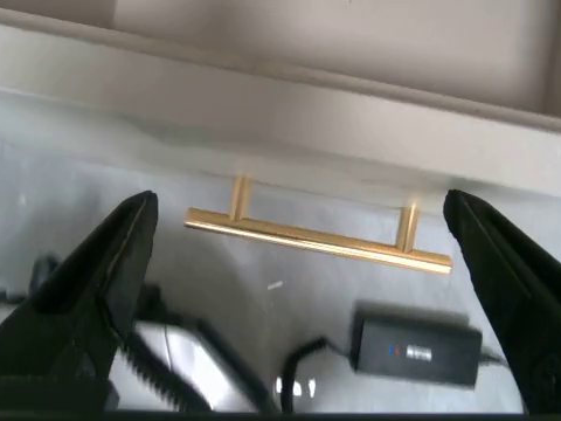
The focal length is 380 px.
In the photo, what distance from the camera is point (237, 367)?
0.39m

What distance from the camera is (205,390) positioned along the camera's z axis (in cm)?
36.9

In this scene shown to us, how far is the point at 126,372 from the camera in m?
0.36

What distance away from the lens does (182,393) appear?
1.171 ft

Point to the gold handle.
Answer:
[319,239]

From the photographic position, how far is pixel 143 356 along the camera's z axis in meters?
0.36

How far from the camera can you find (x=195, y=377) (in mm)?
368
